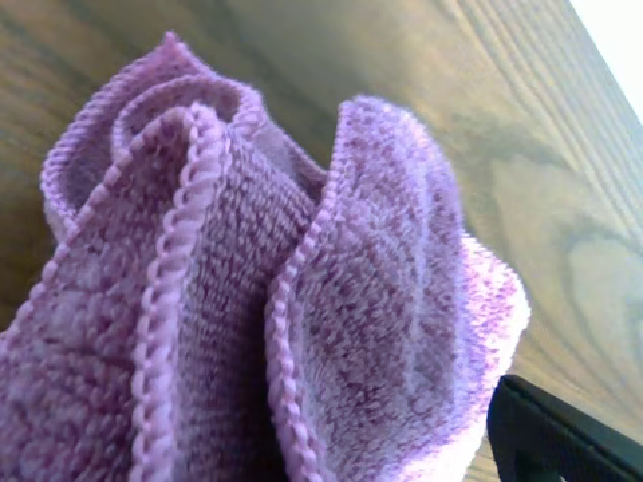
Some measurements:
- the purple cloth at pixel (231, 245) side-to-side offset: left 0.007m
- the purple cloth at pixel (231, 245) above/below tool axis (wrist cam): up 0.043m
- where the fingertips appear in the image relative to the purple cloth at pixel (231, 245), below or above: below
